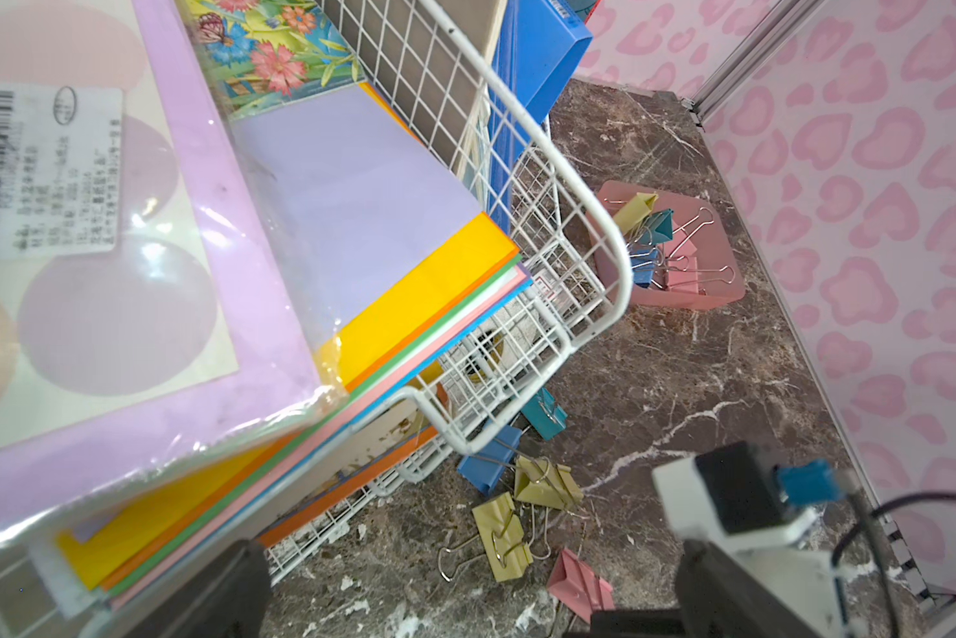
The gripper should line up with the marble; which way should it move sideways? right
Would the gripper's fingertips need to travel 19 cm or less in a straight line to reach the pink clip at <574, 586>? no
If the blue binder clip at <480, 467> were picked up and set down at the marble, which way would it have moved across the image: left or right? right
